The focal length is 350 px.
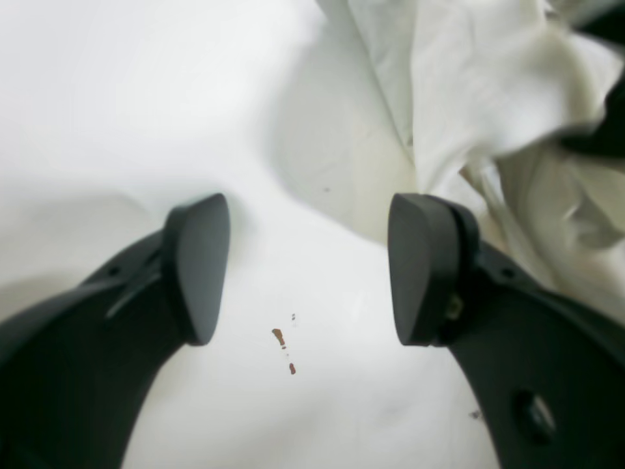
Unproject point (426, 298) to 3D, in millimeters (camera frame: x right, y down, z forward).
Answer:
(26, 14, 79)

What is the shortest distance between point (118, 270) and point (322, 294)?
0.344 feet

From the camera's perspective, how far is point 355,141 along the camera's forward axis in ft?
0.60

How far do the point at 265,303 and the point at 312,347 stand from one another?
31 millimetres

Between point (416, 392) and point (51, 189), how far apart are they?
0.629 ft

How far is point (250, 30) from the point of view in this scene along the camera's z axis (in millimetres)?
175

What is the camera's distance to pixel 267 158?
6.72 inches

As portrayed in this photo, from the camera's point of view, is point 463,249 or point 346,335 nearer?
point 463,249

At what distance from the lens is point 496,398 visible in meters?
0.07

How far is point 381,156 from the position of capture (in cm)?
18.5

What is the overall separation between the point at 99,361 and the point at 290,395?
11.2cm

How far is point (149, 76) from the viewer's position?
0.530ft

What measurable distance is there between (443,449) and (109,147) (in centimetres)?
21.7

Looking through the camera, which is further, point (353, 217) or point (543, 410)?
point (353, 217)

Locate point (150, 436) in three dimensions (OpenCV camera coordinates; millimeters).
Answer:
(-67, 84, 146)

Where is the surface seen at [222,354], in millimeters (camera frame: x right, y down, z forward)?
(-40, 53, 157)

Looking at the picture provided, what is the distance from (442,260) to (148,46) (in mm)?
162

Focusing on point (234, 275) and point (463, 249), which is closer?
point (463, 249)

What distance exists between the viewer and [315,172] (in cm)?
17.6

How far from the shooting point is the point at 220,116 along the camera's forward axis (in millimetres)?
167

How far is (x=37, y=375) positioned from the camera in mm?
55
